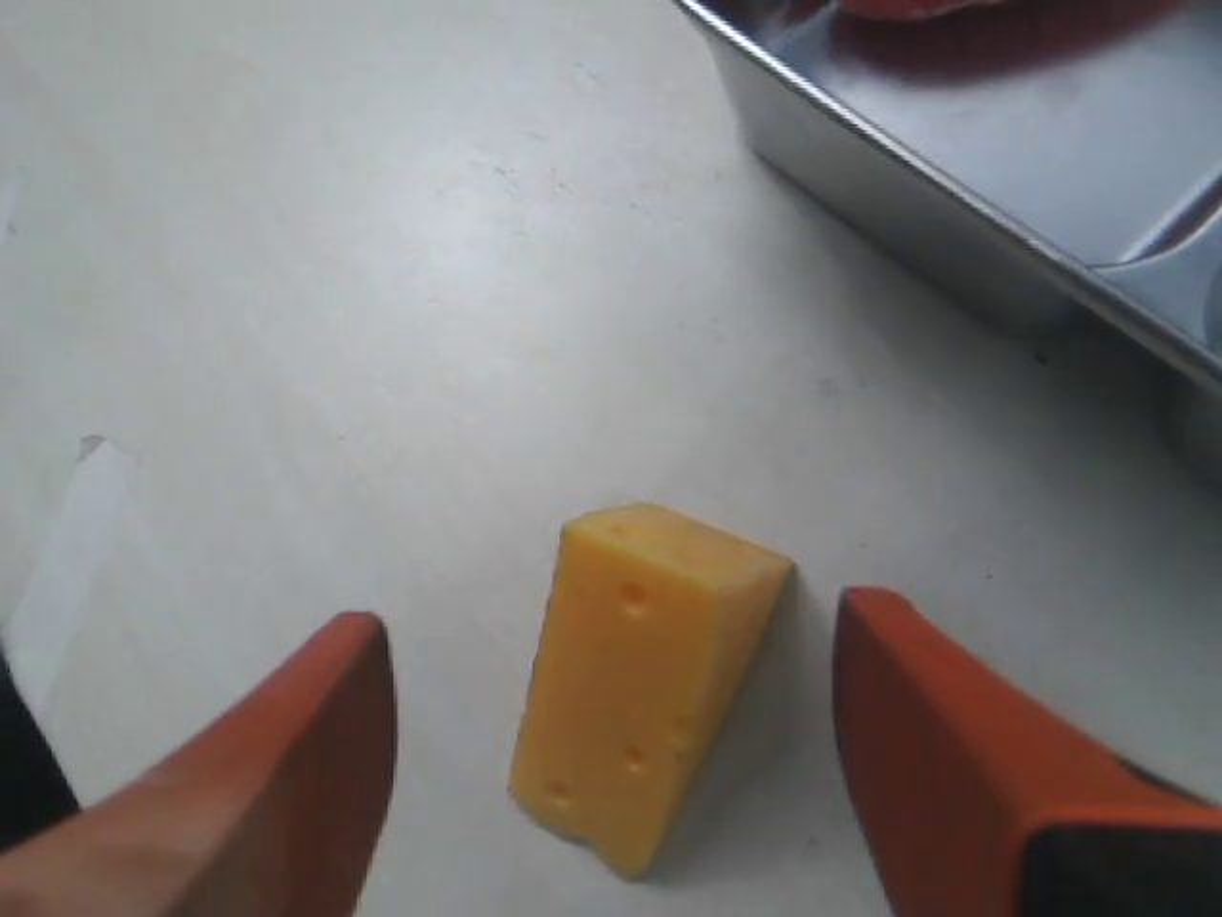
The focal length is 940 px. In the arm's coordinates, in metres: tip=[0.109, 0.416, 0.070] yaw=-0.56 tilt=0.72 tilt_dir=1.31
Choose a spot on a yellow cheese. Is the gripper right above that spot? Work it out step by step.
Yellow cheese: at (640, 707)
Going straight down, the gripper lands at: (671, 696)
Gap right in the picture ~ -0.006 m
Gap up in the picture ~ -0.001 m
Picture right, in the arm's axes = (cos(yaw), sin(yaw)) = (cos(-0.56), sin(-0.56)) = (0.847, -0.531)
Picture up, in the arm's axes = (-sin(yaw), cos(yaw)) = (0.531, 0.847)
Move = gap right * picture right + gap up * picture up = -0.006 * (0.847, -0.531) + (-0.001) * (0.531, 0.847) = (-0.006, 0.002) m
Target = tip + move = (0.109, 0.416) + (-0.006, 0.002) = (0.103, 0.418) m
Distance to move = sqrt((-0.006)**2 + 0.002**2) = 0.006 m
Lined up (within 0.02 m)? 0.006 < 0.02, so yes
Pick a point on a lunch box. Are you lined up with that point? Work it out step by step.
Lunch box: at (917, 182)
Going straight down, the gripper lands at: (671, 696)
Gap right in the picture ~ 0.045 m
Gap up in the picture ~ 0.083 m
Picture right, in the arm's axes = (cos(yaw), sin(yaw)) = (cos(-0.56), sin(-0.56)) = (0.847, -0.531)
Picture up, in the arm's axes = (-sin(yaw), cos(yaw)) = (0.531, 0.847)
Move = gap right * picture right + gap up * picture up = 0.045 * (0.847, -0.531) + 0.083 * (0.531, 0.847) = (0.082, 0.046) m
Target = tip + move = (0.109, 0.416) + (0.082, 0.046) = (0.191, 0.462) m
Distance to move = sqrt(0.082**2 + 0.046**2) = 0.094 m
Lined up (within 0.02 m)? 0.094 >= 0.02, so no
